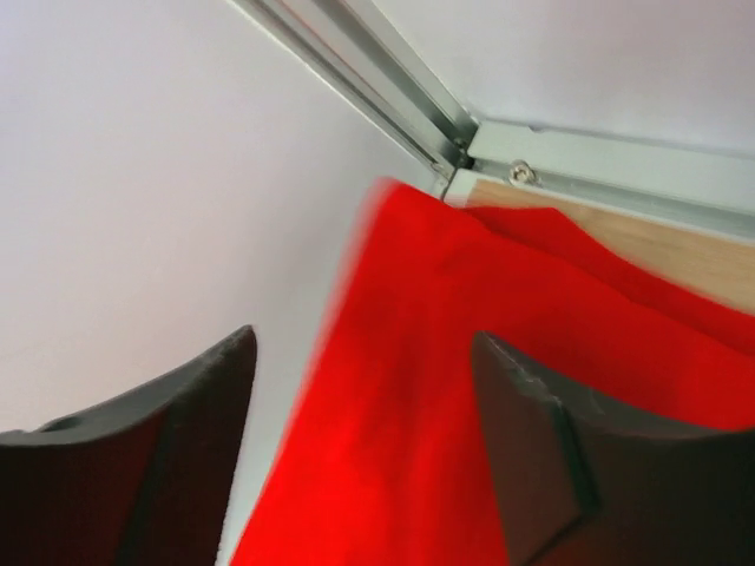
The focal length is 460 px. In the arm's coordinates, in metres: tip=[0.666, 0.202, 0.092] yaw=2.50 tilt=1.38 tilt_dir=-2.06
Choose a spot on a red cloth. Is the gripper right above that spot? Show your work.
Red cloth: pixel (673, 359)
Where the gripper would land: (471, 382)
Offset right in the image ≈ 0.076 m
Offset up in the image ≈ -0.005 m, after correcting for the viewing angle (in raw pixels, the point is above the landing spot)
Image right, in the arm's axes = (cos(yaw), sin(yaw)) = (cos(2.50), sin(2.50)) = (-0.801, 0.598)
Image up, in the arm's axes = (-sin(yaw), cos(yaw)) = (-0.598, -0.801)
Move = offset right * image right + offset up * image up = 0.076 * (-0.801, 0.598) + (-0.005) * (-0.598, -0.801) = (-0.058, 0.049) m
Target = tip + move = (0.666, 0.202) + (-0.058, 0.049) = (0.608, 0.251) m
Distance to move = sqrt((-0.058)^2 + 0.049^2) = 0.076 m
Lined up (within 0.02 m)? 0.076 >= 0.02, so no
